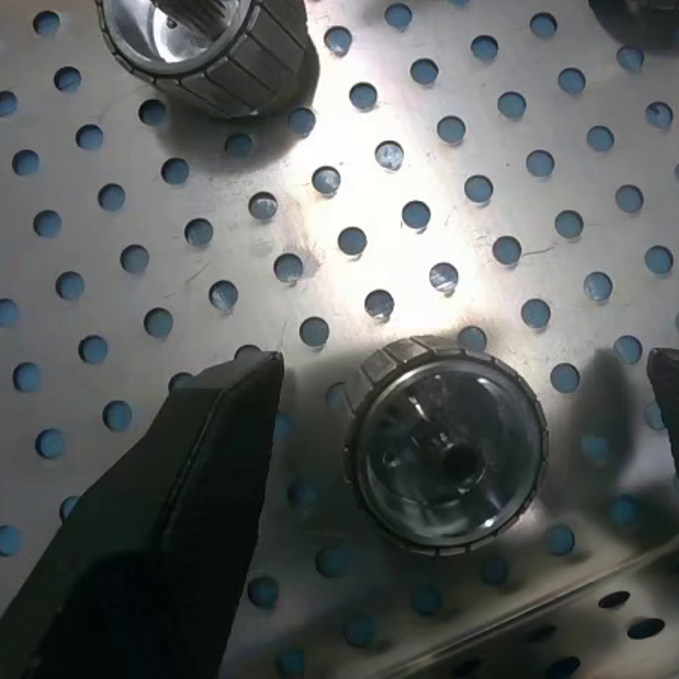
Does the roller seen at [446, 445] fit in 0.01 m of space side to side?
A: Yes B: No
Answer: B
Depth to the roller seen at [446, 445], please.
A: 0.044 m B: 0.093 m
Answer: B
